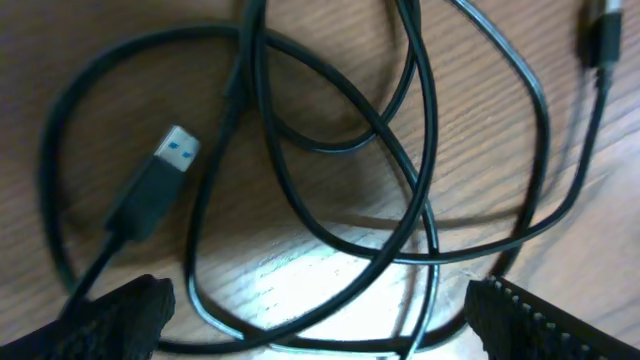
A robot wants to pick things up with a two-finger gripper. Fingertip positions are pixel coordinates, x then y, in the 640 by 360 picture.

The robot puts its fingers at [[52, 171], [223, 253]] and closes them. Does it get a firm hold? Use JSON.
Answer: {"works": true}

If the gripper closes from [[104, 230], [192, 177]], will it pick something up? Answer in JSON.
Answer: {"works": false, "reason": "too_narrow"}

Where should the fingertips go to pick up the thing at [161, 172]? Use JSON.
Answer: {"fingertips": [[87, 195], [184, 247]]}

